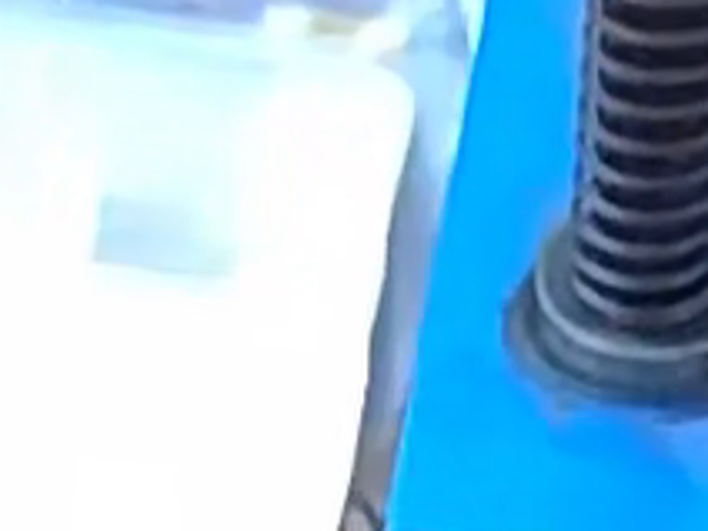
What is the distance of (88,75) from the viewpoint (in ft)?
2.00

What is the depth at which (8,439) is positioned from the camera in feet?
1.87

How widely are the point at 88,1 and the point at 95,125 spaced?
0.124 ft

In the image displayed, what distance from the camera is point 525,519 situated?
263 millimetres

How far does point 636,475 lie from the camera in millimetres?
267

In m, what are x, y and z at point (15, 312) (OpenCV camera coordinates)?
(-0.093, 0.013, 0.586)

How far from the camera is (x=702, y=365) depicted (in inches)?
10.97

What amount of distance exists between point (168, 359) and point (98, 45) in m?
0.10

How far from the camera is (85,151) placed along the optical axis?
60.1 cm

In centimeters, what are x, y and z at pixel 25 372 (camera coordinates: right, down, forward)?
(-8.9, 2.9, 57.9)

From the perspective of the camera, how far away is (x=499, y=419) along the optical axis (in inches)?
10.85

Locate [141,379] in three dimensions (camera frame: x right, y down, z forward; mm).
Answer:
(-57, 31, 573)

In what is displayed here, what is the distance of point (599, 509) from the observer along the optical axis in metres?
0.26

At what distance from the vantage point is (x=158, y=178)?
23.42 inches
